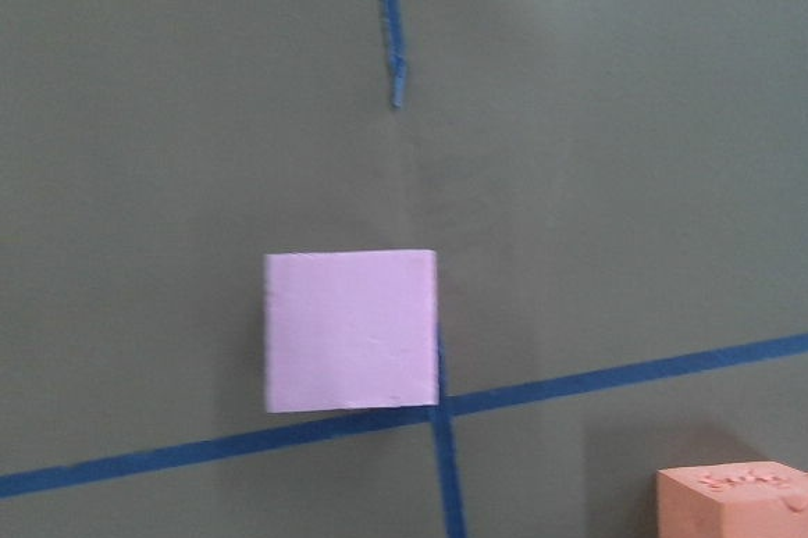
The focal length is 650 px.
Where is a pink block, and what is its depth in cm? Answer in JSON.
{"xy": [351, 317], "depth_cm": 24.1}
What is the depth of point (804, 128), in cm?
32.7
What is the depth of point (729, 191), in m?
0.322
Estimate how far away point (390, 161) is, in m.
0.301
